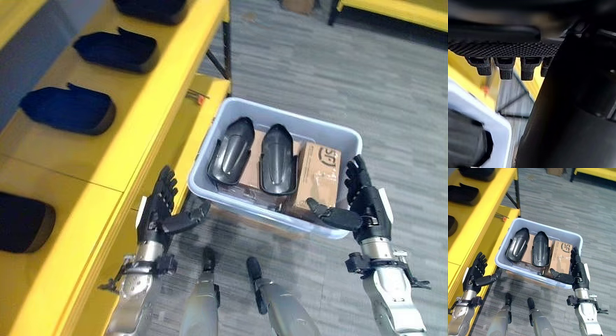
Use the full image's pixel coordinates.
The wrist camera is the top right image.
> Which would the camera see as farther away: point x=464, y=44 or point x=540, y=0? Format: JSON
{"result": "point x=464, y=44"}
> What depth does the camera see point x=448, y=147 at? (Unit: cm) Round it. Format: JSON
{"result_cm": 39}
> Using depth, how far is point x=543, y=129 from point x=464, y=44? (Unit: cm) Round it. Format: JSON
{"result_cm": 5}
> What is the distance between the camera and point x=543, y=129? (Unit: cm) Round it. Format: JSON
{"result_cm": 6}
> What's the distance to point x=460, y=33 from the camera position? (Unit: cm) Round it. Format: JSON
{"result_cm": 6}
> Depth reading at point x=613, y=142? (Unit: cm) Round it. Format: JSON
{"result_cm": 6}
